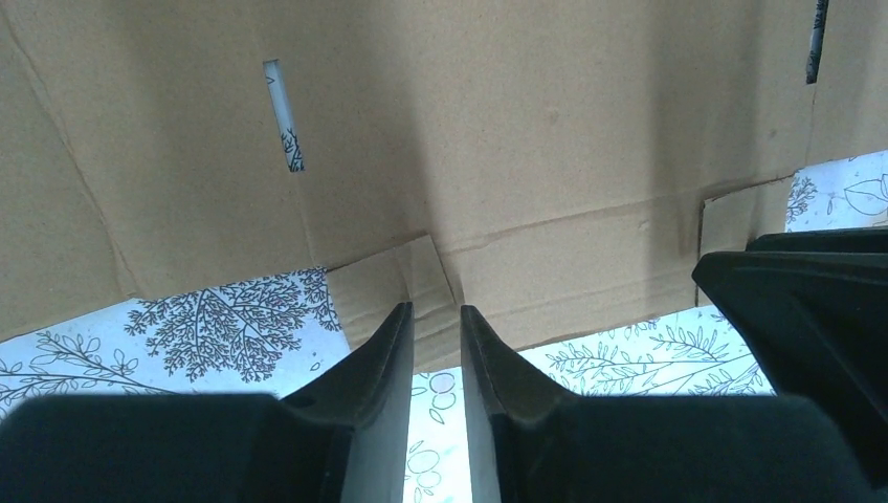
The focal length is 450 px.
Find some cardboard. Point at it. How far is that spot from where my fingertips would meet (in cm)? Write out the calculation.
Where the fingertips would meet: at (439, 313), depth ~ 14.9 cm
Cardboard: at (528, 130), depth ~ 14.1 cm
Forward = object depth - fingertip depth = 14.1 - 14.9 = -0.8 cm
Right of the fingertips ~ 2.8 cm
Down from the fingertips ~ -5.8 cm
Straight-line distance = sqrt(forward**2 + right**2 + down**2) = sqrt((-0.8)**2 + 2.8**2 + (-5.8)**2) = 6.5 cm
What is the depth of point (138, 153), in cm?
12.1
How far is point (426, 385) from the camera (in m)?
0.17
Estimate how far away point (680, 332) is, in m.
0.18
